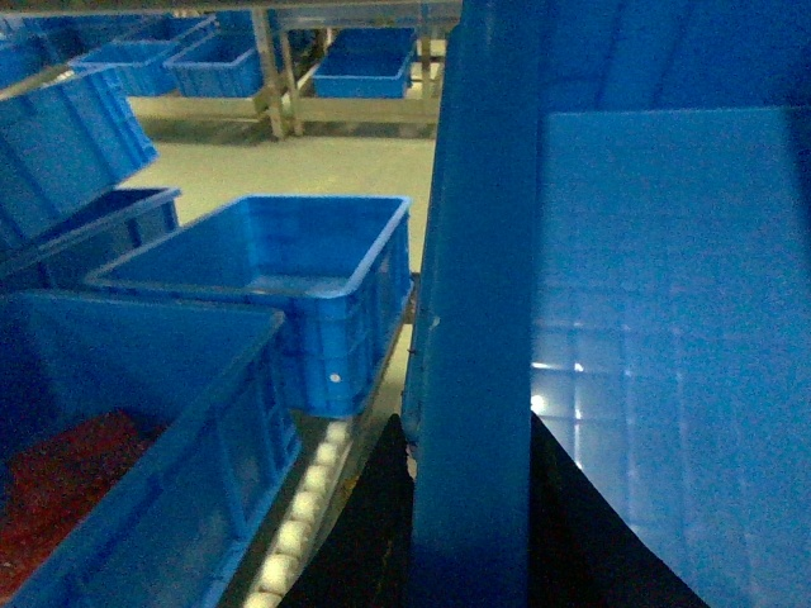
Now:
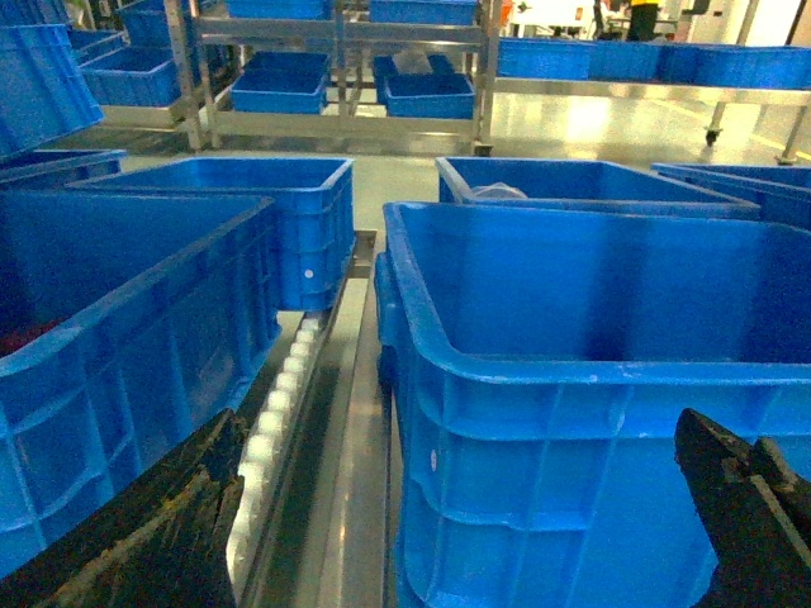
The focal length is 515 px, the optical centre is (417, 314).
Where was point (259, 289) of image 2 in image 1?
[262, 428]
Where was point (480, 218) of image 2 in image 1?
hidden
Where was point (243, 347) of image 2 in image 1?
[237, 507]
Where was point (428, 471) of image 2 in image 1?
out of view
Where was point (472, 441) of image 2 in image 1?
out of view
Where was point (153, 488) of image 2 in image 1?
on the gripper
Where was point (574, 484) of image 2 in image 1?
out of view
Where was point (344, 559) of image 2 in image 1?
out of view
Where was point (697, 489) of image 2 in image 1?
on the gripper
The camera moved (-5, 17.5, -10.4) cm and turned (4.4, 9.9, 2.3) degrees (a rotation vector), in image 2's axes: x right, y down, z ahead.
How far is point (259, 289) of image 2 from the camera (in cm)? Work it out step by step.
Same point in image 1: (262, 428)
Lens distortion: small
With the camera's turn undone = (262, 428) rotated by (-4.4, -9.9, -2.3) degrees = (160, 489)
Parallax in y = 489 − 289 = 200 px
Pixels from centre = 489 − 314 = 175 px
Depth = (focal length × move down − pixels from centre × move ahead) ÷ parallax = (515 × 17.5 − 175 × (-10.4)) ÷ 200 = (9012.5 − (-1820)) ÷ 200 = 10832.5 ÷ 200 = 54.2 cm
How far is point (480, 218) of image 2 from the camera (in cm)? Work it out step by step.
Same point in image 1: hidden, so can't triangulate
Depth ≈ 50.3 cm
